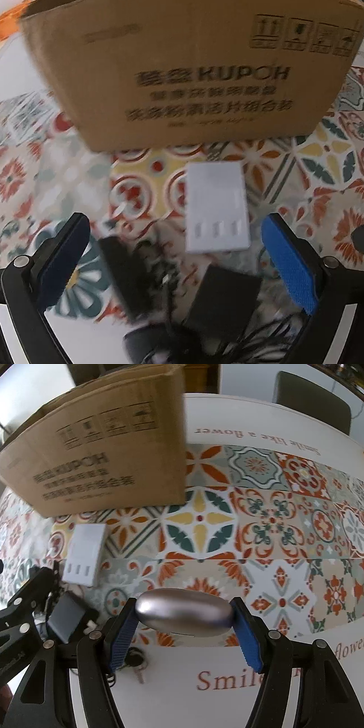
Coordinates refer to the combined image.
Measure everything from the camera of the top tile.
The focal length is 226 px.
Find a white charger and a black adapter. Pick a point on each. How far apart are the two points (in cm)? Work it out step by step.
White charger: at (216, 208), depth ≈ 17.1 cm
Black adapter: at (225, 296), depth ≈ 12.5 cm
Difference in the image plane ≈ 5.2 cm
Depth difference = 17.1 − 12.5 = 4.6 cm
Straight-line distance = √(difference in the image plane² + depth difference²) = √(5.2² + 4.6²) = 6.9 cm
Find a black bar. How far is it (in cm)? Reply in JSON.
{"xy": [122, 274], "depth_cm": 14.0}
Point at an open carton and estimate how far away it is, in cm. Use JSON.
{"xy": [196, 50], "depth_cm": 12.0}
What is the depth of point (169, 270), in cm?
16.3
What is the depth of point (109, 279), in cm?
14.0
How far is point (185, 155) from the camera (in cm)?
21.5
